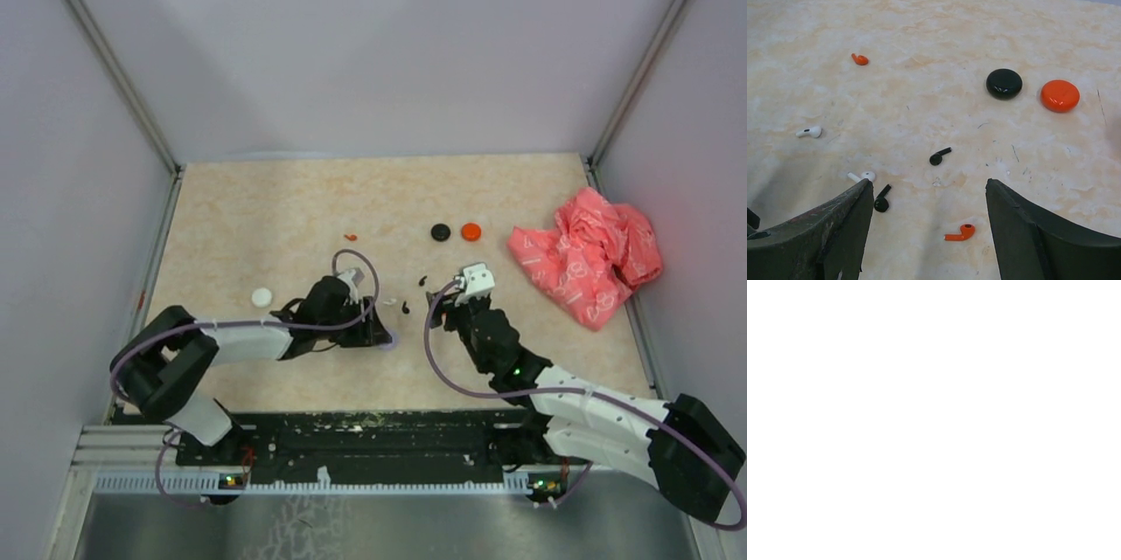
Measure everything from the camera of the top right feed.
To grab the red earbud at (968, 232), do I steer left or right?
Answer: I'd say right.
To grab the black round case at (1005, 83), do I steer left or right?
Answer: I'd say right.
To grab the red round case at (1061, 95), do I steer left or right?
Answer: I'd say right.
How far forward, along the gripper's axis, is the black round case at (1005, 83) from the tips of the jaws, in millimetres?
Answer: Estimated 217 mm.
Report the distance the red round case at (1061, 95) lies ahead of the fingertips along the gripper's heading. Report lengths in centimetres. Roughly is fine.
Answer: The red round case at (1061, 95) is 19 cm ahead.
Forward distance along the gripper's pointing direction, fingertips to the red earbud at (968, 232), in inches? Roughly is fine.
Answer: It's 1 in.
